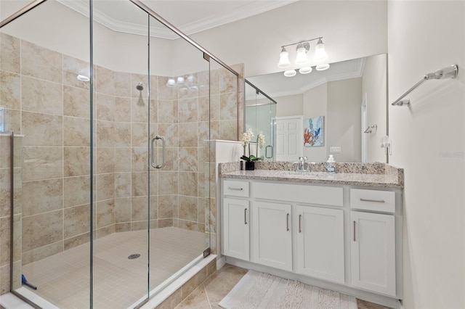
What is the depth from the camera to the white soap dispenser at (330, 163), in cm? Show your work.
Edges: (330, 154), (330, 172)
Actual size across the view ≈ 18.4 cm
Size in the image = 172 − 154 = 18 px
Focal length ≈ 220 px
Distance from the camera = focal length × actual size ÷ size in the image = 220 × 18.4 ÷ 18 = 224.9 cm
